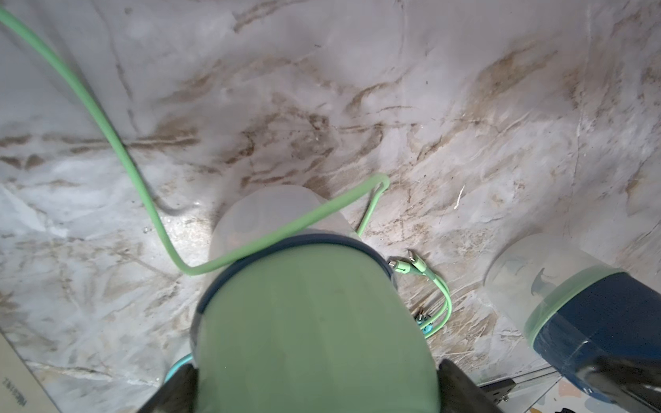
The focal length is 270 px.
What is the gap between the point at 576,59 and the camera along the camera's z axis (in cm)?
18.0

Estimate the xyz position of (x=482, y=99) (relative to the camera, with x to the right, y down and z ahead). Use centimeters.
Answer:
(9.1, -6.0, 17.0)

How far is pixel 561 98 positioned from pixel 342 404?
22.8 cm

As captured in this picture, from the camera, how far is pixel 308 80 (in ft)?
0.429

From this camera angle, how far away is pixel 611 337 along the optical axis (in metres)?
0.183

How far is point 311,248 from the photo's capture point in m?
0.094

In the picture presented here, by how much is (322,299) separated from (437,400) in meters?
0.044

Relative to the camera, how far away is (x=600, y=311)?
0.629 ft

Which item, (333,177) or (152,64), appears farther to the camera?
(333,177)

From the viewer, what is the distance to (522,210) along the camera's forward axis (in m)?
0.237

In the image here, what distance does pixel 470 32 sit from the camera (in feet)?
0.486

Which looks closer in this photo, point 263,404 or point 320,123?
point 263,404

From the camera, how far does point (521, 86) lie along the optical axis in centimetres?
17.6

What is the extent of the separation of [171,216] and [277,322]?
0.098 metres

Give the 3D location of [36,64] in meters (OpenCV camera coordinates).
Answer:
(-0.108, -0.049, 0.095)

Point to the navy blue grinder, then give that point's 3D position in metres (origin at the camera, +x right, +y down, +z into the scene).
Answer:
(607,319), at (0.189, 0.073, 0.188)

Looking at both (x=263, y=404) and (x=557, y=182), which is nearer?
(x=263, y=404)
